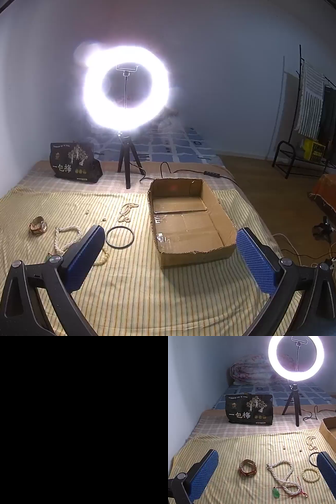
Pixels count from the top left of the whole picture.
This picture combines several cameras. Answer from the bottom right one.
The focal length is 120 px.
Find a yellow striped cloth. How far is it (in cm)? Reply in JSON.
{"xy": [231, 500], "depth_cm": 26.7}
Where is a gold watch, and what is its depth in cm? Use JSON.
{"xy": [248, 468], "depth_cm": 37.3}
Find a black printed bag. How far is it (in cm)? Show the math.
Location: (248, 409)
Edge pixels: (248, 424), (249, 393)
Size in the image = sqrt((249 - 248)**2 + (424 - 393)**2) = 31 px
Physical size ~ 14.7 cm
Depth = focal length * physical size / size in the image = 120 * 14.7 / 31 = 56.9 cm
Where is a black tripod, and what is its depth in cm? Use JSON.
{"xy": [295, 396], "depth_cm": 56.5}
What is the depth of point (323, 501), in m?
0.25
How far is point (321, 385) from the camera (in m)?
1.86
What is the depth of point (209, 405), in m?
0.77
